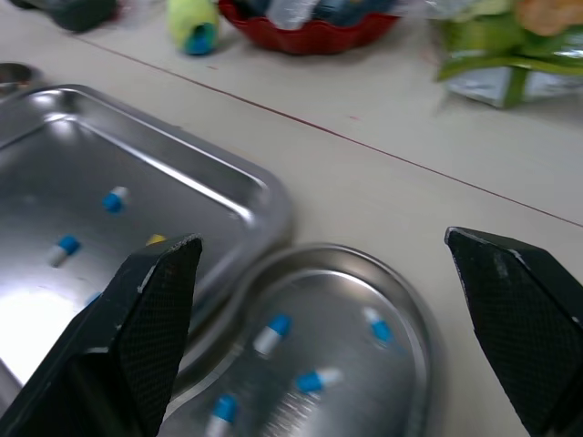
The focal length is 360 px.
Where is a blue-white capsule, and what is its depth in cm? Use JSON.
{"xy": [381, 331], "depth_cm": 18.3}
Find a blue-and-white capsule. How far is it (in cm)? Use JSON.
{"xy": [274, 332], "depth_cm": 18.7}
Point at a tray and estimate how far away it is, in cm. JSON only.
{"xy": [205, 186], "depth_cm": 27.1}
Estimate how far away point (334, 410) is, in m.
0.164
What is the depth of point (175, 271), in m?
0.080
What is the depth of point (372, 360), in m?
0.177
